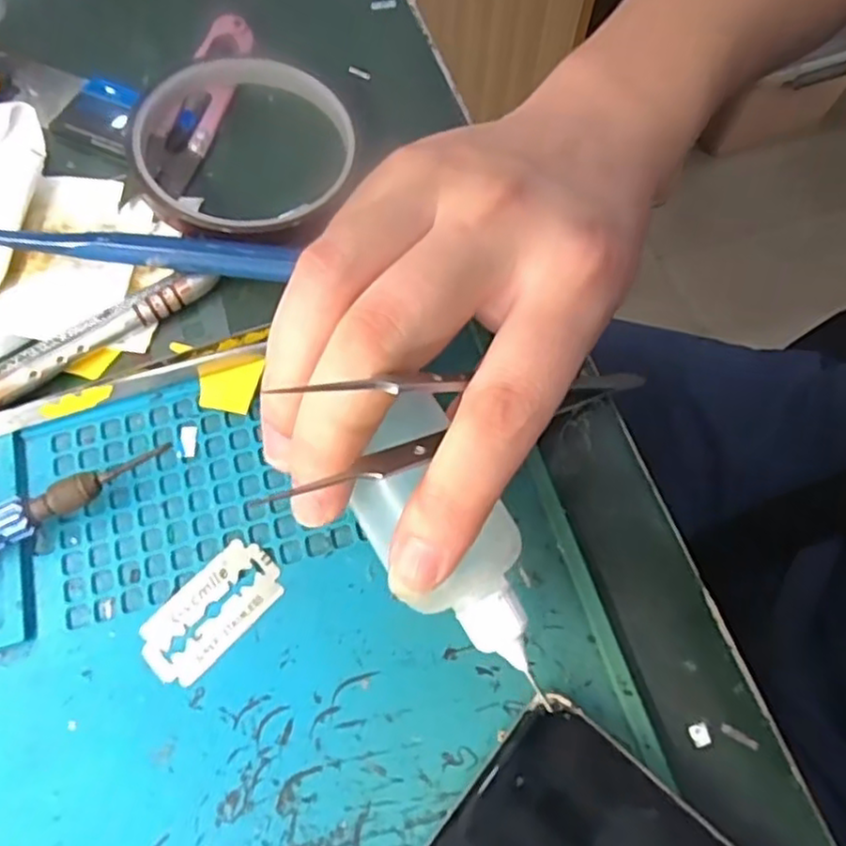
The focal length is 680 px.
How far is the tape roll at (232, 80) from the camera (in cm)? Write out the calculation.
Edges: (128, 144), (356, 144)
True size: about 8.8 cm
Size in the image = 356 - 128 = 228 px
Depth = focal length * true size / size in the image = 680 * 8.8 / 228 = 26.2 cm
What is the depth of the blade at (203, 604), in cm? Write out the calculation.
Edges: (268, 554), (151, 671)
True size: about 4.8 cm
Size in the image = sqrt((268 - 151)^2 + (671 - 554)^2) = 165 px
Depth = focal length * true size / size in the image = 680 * 4.8 / 165 = 19.8 cm
